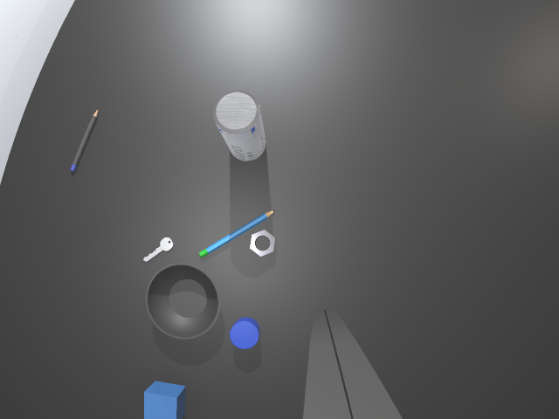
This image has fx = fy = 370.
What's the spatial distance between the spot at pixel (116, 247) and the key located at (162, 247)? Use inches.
I get 3.0 in.
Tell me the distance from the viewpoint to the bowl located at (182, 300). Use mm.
499 mm or so.
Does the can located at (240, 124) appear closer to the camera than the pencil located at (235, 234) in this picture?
yes
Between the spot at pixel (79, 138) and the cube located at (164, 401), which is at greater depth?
Probably the spot at pixel (79, 138).
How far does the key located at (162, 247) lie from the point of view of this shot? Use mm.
Looks like 508 mm.
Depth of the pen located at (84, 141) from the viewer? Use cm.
Roughly 52.3 cm.
